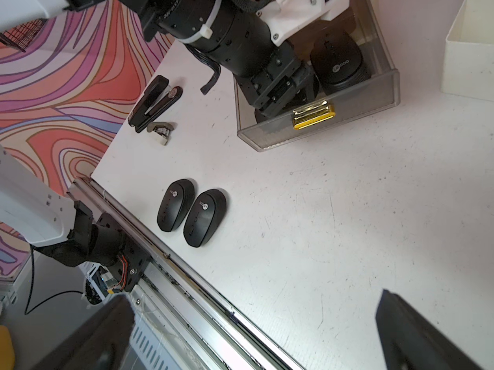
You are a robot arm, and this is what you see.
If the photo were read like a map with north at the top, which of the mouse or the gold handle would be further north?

the gold handle

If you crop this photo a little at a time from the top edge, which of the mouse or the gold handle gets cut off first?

the gold handle

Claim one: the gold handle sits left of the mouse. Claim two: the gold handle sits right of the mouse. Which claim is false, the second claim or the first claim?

the first claim

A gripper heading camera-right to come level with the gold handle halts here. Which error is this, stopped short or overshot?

stopped short

